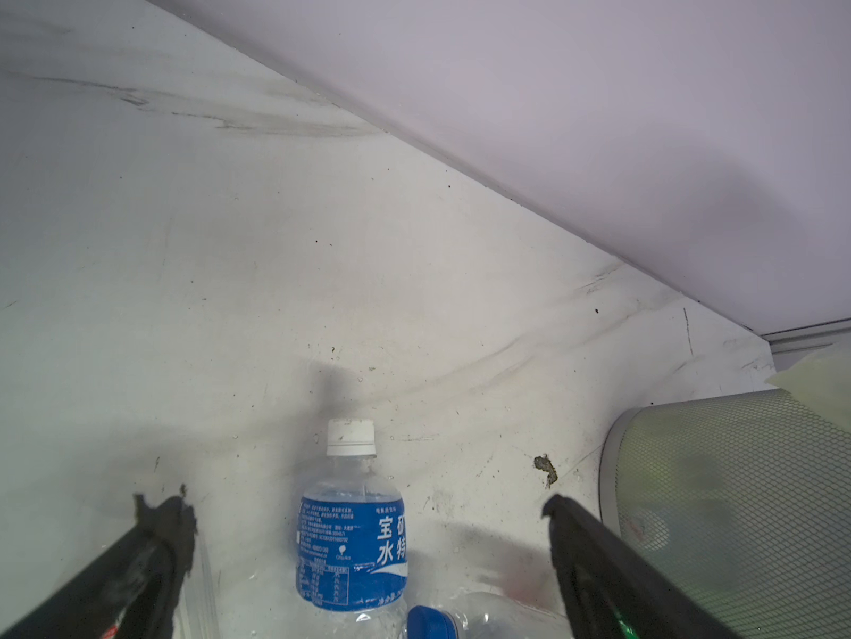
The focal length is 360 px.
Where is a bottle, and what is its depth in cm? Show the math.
Pixel: (352, 533)
Endpoints: (298, 528), (405, 530)
Size in the image = sqrt((405 - 298)**2 + (530 - 528)**2) = 107 px
Real size ~ 6.0 cm
Distance from the camera = focal length * real size / size in the image = 360 * 6.0 / 107 = 20.2 cm
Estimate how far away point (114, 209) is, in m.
0.23
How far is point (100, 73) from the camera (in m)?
0.25
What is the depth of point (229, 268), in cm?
25.6
